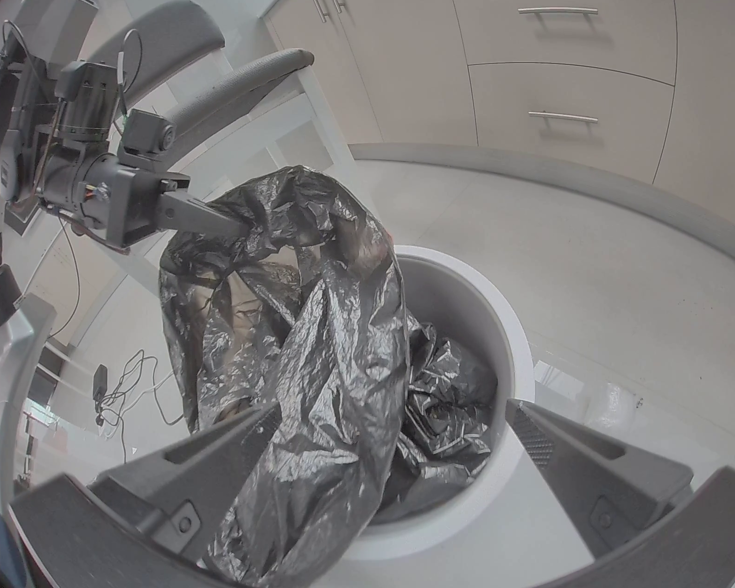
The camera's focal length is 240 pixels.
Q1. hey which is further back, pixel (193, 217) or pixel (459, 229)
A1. Pixel (459, 229)

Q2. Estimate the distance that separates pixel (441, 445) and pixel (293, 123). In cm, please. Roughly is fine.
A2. 39 cm

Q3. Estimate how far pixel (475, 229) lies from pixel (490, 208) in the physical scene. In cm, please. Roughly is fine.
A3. 9 cm

